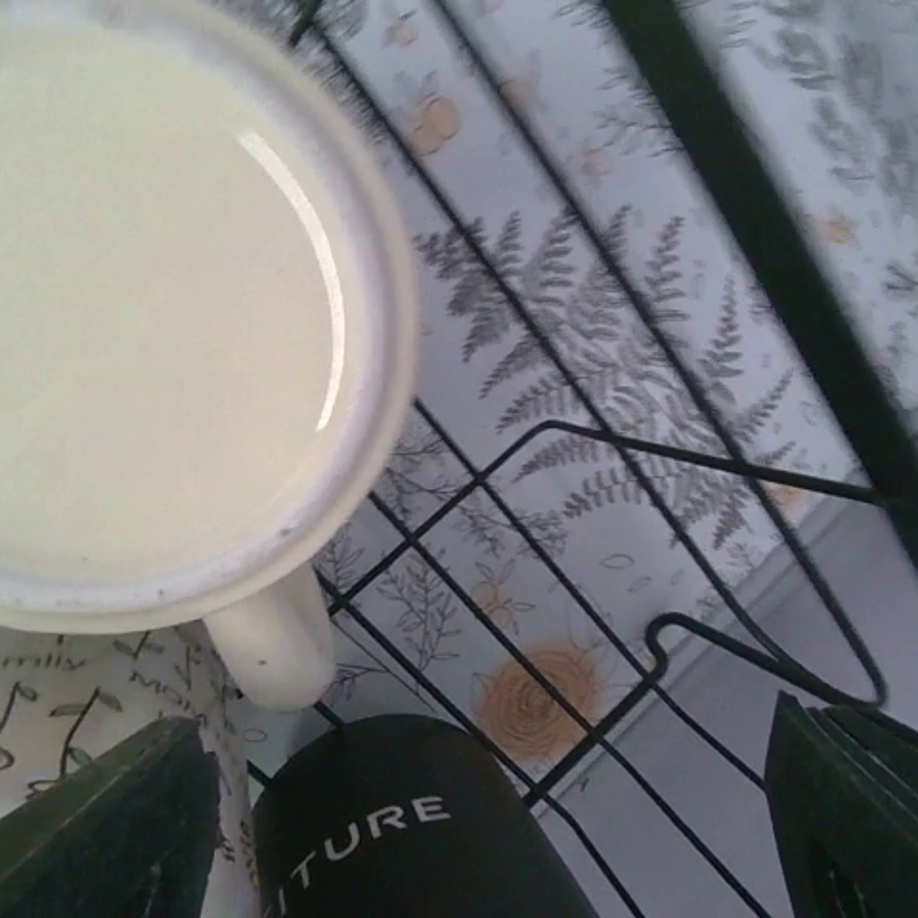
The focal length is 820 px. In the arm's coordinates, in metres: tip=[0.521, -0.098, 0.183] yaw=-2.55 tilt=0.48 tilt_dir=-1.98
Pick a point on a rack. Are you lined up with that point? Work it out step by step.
Rack: pixel (660, 43)
Where the gripper would land: (295, 485)
Error right in the image ≈ 0.025 m
Error up in the image ≈ 0.082 m
Image right, in the arm's axes = (cos(yaw), sin(yaw)) = (cos(-2.55), sin(-2.55)) = (-0.830, -0.558)
Image up, in the arm's axes = (-sin(yaw), cos(yaw)) = (0.558, -0.830)
Move = error right × image right + error up × image up = 0.025 × (-0.830, -0.558) + 0.082 × (0.558, -0.830) = (0.025, -0.082) m
New position = tip + move = (0.521, -0.098) + (0.025, -0.082) = (0.546, -0.180) m
Length of the move = √(0.025² + (-0.082)²) = 0.086 m
Lined up (within 0.02 m)? 0.086 ≥ 0.02, so no
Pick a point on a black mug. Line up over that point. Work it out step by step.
Black mug: pixel (396, 830)
Where the gripper would land: (295, 485)
Error right in the image ≈ 0.008 m
Error up in the image ≈ -0.069 m
Image right, in the arm's axes = (cos(yaw), sin(yaw)) = (cos(-2.55), sin(-2.55)) = (-0.830, -0.558)
Image up, in the arm's axes = (-sin(yaw), cos(yaw)) = (0.558, -0.830)
Move = error right × image right + error up × image up = 0.008 × (-0.830, -0.558) + (-0.069) × (0.558, -0.830) = (-0.045, 0.053) m
New position = tip + move = (0.521, -0.098) + (-0.045, 0.053) = (0.476, -0.045) m
Length of the move = √((-0.045)² + 0.053²) = 0.070 m
Lined up to begin with (within 0.02 m)? 0.070 ≥ 0.02, so no
